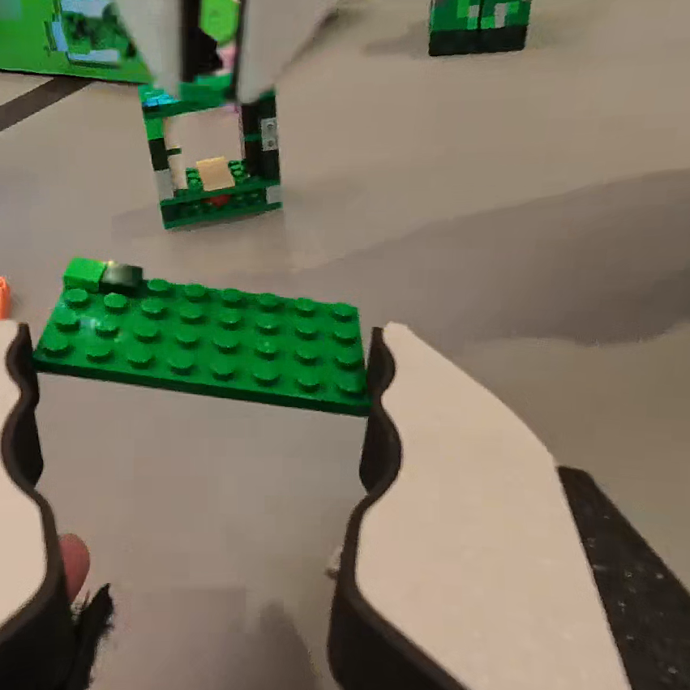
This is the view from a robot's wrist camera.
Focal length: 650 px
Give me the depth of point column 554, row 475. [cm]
9.6
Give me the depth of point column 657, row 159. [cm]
38.8
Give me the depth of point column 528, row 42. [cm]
54.9
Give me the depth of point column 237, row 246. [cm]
32.6
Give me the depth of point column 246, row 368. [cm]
12.5
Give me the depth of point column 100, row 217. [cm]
35.1
